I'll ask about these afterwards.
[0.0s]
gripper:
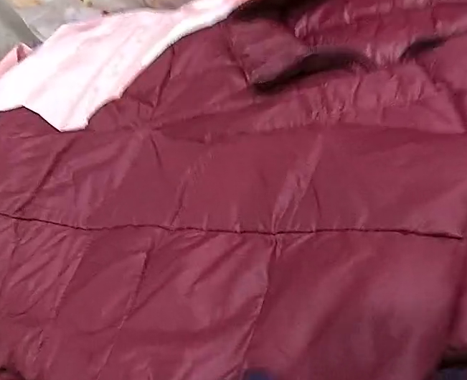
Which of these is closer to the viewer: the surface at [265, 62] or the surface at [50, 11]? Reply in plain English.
The surface at [265, 62] is the nearer one.

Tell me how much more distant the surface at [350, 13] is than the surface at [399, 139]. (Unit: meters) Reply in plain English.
Around 0.134 m deeper.

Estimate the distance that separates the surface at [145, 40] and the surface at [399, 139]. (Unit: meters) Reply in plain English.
Roughly 0.411 m.

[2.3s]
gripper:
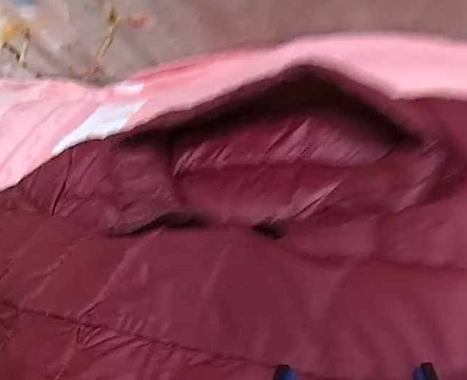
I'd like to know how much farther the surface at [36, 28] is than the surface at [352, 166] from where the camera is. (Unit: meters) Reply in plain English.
Roughly 0.260 m farther from the camera.

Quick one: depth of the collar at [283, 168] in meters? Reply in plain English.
The depth is 0.294 m.

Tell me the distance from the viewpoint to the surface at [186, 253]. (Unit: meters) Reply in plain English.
I'd say 0.239 m.

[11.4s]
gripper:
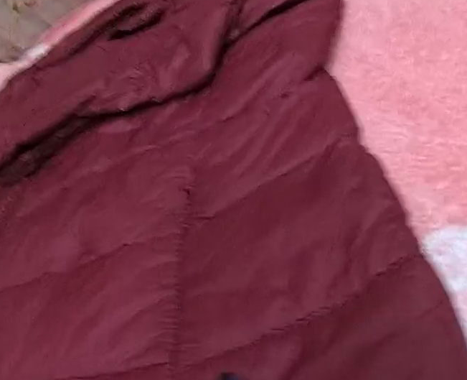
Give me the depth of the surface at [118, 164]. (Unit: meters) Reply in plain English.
Roughly 0.251 m from the viewpoint.

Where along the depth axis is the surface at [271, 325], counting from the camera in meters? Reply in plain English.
I'd estimate 0.136 m.

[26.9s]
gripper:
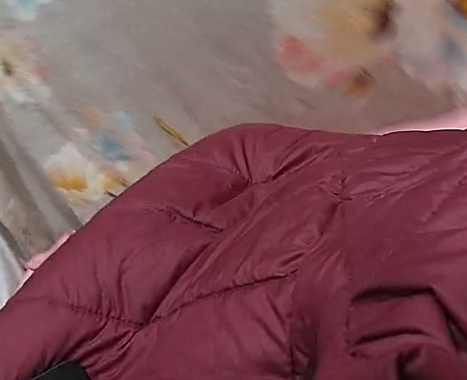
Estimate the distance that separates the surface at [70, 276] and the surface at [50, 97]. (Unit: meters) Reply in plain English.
Roughly 0.615 m in a straight line.

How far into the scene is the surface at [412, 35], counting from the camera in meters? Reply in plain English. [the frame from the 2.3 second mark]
About 0.393 m.

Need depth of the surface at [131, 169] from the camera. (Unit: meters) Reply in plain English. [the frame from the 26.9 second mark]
0.769 m.

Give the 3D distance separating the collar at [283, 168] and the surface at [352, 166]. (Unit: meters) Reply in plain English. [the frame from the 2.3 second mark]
About 0.049 m apart.

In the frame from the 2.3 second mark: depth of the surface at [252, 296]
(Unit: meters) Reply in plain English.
Roughly 0.202 m.

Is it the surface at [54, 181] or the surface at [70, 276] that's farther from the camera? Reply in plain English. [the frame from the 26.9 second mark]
Probably the surface at [54, 181].

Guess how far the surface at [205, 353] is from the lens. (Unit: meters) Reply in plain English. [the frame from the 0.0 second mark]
0.143 m from the camera.

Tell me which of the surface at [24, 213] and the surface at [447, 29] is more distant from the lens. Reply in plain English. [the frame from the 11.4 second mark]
The surface at [24, 213] is the more distant one.

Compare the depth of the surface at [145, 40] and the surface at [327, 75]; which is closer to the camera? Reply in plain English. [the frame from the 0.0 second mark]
The surface at [327, 75] is closer.

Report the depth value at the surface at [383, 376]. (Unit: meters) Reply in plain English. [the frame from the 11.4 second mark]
Roughly 0.106 m from the viewpoint.

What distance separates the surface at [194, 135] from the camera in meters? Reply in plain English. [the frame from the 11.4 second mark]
I'd say 0.236 m.

